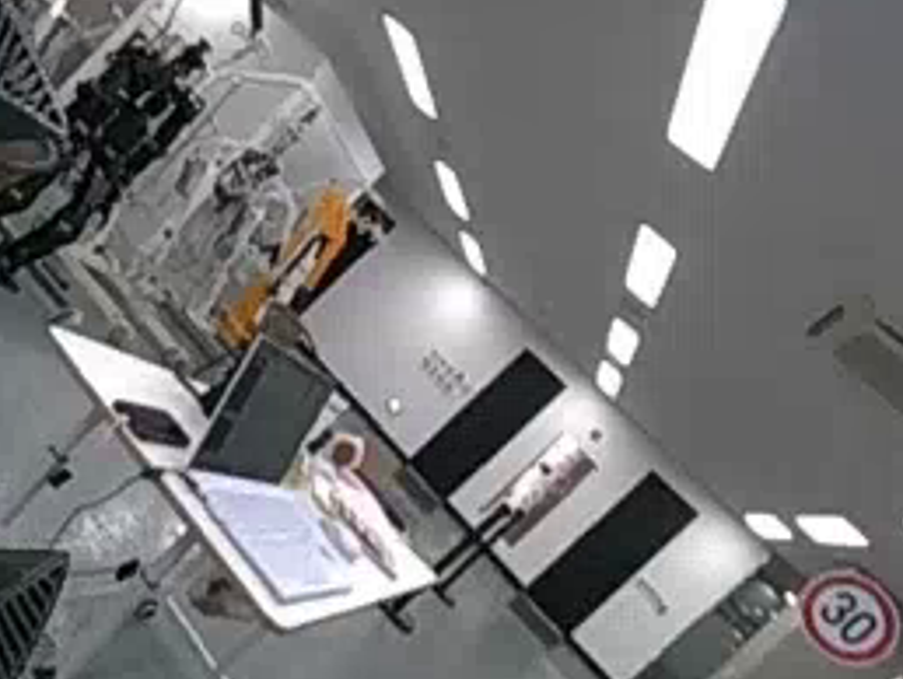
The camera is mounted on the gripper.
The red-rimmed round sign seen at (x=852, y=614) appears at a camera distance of 155in.
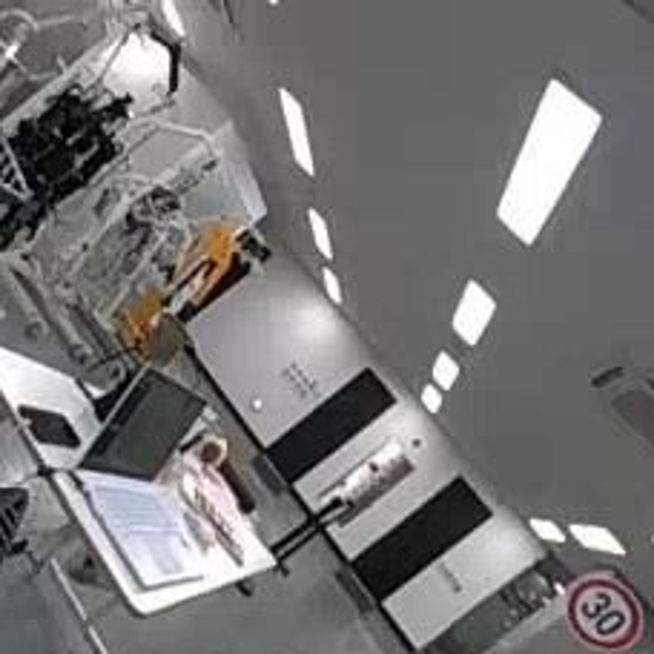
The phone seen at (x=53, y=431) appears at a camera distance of 45in.
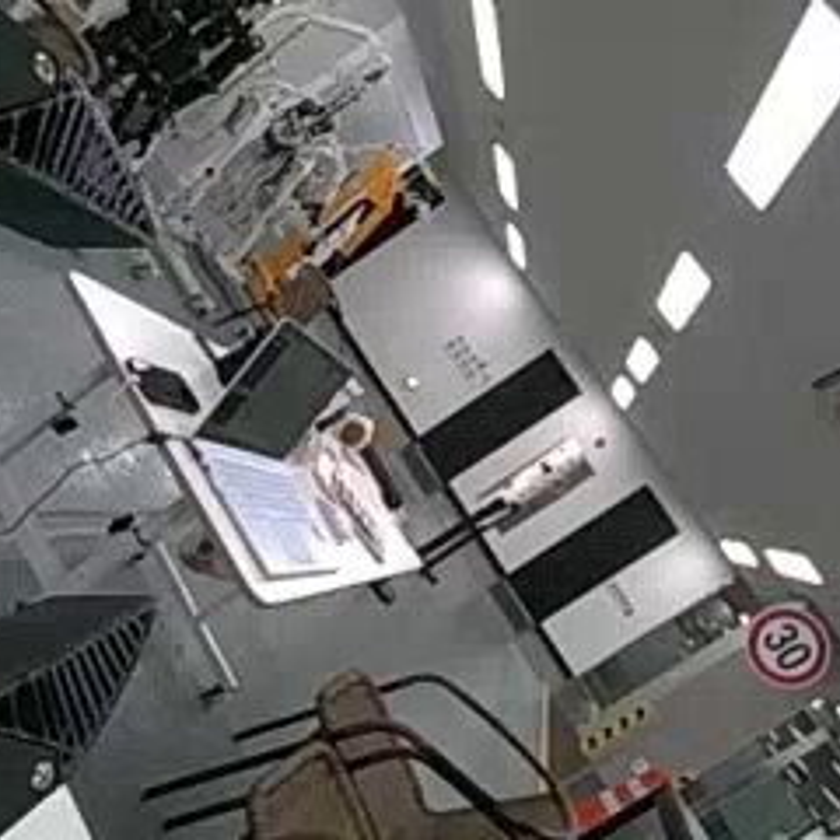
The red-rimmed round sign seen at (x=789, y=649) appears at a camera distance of 170in.
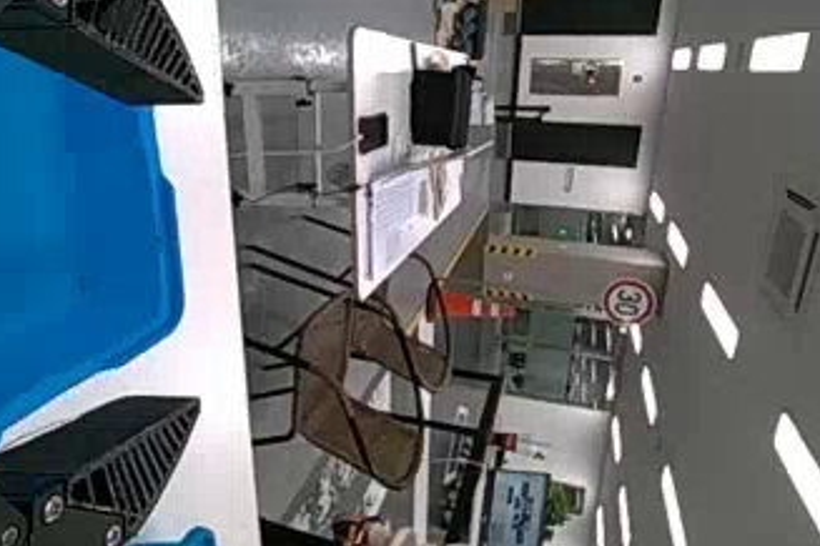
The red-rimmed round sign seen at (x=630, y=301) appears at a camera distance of 190in.
